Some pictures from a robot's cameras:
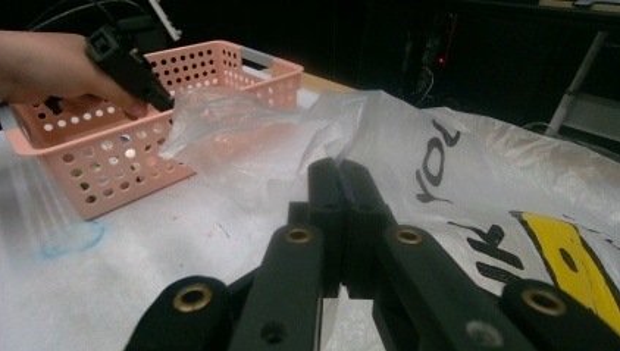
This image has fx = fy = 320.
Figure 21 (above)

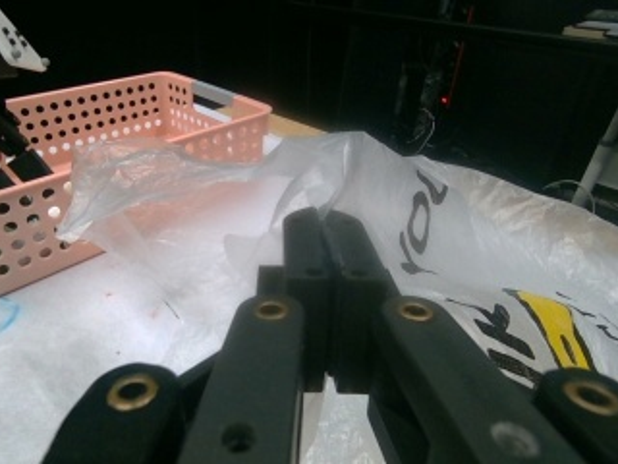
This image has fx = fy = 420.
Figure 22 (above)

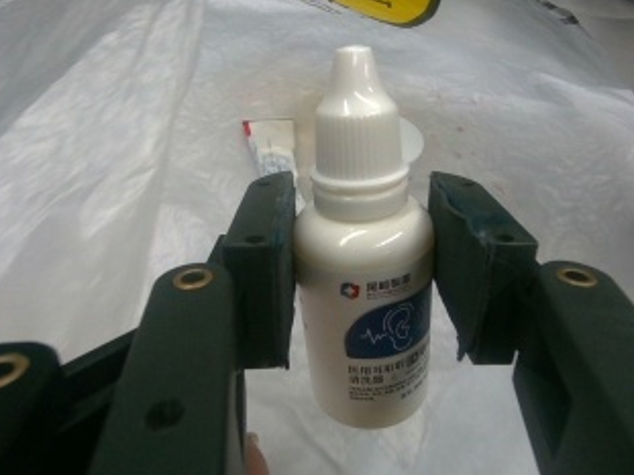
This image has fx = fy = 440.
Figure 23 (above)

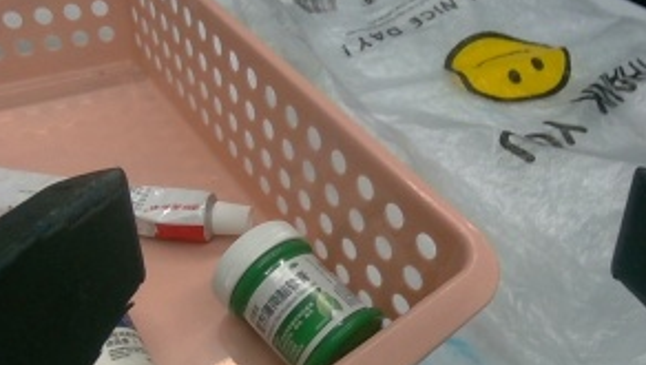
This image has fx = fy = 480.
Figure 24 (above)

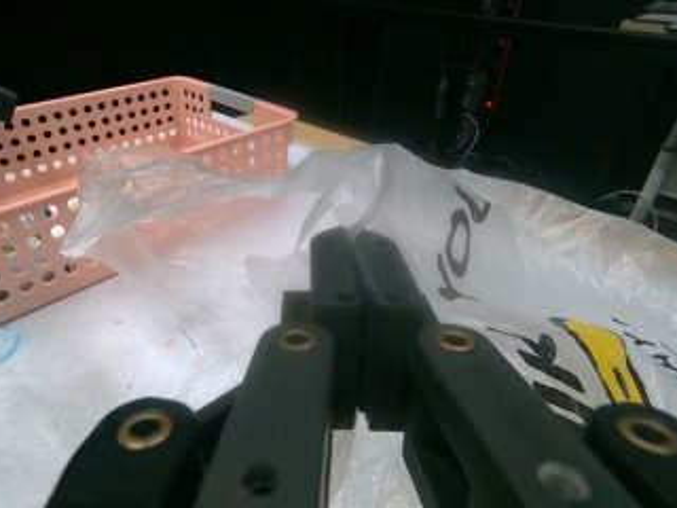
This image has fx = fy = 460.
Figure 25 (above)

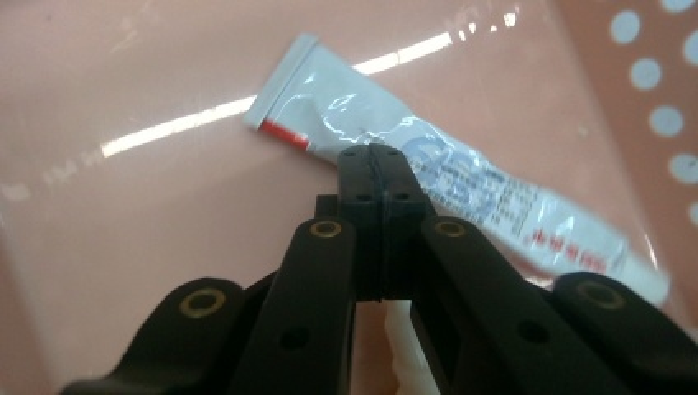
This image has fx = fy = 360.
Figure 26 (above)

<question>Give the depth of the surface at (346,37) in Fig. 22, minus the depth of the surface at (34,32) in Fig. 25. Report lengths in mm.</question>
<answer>327 millimetres.</answer>
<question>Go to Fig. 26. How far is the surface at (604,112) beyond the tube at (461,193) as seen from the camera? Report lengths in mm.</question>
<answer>24 millimetres.</answer>
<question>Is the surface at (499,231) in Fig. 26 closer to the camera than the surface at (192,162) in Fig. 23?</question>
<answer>Yes.</answer>
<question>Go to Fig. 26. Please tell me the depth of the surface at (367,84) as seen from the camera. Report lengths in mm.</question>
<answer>106 millimetres.</answer>
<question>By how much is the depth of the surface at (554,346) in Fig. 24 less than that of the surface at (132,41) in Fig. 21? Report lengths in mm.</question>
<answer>133 millimetres.</answer>
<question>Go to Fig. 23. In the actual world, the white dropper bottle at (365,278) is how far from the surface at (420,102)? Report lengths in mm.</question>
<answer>253 millimetres.</answer>
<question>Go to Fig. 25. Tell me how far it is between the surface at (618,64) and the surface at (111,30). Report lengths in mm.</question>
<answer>1492 millimetres.</answer>
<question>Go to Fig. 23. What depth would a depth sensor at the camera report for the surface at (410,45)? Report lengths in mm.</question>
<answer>363 millimetres.</answer>
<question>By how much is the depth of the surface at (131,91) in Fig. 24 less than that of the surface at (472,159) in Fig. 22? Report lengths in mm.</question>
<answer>1577 millimetres.</answer>
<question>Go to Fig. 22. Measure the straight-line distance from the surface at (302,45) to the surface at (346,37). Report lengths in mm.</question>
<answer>163 millimetres.</answer>
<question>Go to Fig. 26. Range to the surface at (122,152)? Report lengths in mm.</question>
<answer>113 millimetres.</answer>
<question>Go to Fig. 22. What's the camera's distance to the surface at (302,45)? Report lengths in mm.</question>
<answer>1434 millimetres.</answer>
